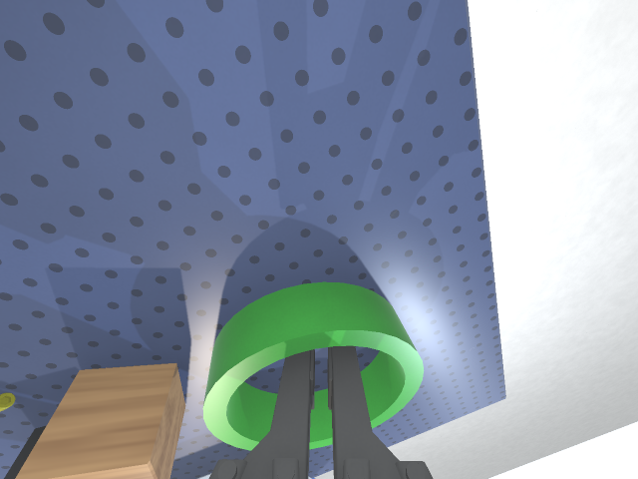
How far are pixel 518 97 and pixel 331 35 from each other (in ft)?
2.95

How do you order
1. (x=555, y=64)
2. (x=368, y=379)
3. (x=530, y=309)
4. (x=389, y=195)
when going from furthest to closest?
(x=530, y=309) > (x=555, y=64) > (x=368, y=379) > (x=389, y=195)

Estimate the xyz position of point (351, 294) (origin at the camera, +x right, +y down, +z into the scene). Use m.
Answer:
(0.013, 0.022, 0.106)

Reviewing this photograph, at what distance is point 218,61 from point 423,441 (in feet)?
8.68

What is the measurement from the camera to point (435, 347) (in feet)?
0.50

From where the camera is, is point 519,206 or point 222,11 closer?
point 222,11

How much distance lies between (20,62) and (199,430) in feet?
0.58

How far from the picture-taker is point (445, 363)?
0.16 metres

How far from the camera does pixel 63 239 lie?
80mm

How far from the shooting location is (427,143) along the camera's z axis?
84mm

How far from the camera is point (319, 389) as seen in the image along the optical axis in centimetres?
15.3

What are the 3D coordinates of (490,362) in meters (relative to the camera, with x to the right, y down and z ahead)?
(0.113, 0.081, 0.174)

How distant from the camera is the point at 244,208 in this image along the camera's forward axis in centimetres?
8.5

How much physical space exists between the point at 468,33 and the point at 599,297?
6.298 feet

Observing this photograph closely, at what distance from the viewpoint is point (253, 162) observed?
7.8 cm

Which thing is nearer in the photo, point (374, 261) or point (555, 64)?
point (374, 261)

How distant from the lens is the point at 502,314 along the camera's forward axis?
1271 mm
